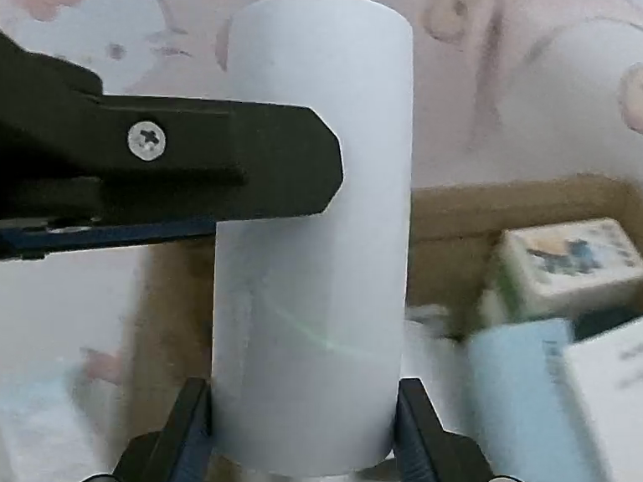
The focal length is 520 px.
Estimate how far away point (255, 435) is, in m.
0.105
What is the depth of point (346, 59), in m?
0.100
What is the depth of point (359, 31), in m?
0.101
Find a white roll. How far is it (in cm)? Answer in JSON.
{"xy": [311, 293], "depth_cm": 10.2}
